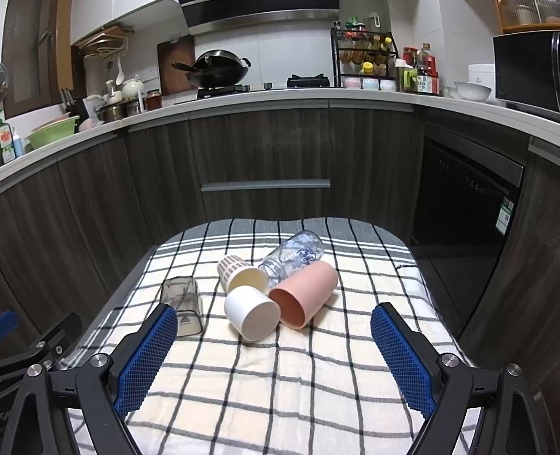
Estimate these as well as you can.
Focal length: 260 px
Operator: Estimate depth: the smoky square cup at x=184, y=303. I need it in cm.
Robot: Approximately 35.7 cm.
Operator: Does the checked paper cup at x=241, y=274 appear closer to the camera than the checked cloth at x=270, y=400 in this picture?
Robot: No.
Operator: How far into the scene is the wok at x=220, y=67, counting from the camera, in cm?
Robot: It's 103.7 cm away.
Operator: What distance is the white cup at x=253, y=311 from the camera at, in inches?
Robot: That's 13.1 in.
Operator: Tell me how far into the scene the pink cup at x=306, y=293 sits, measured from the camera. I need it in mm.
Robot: It's roughly 357 mm from the lens.
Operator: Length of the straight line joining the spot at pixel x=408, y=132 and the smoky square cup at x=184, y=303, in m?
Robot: That's roughly 1.025 m.
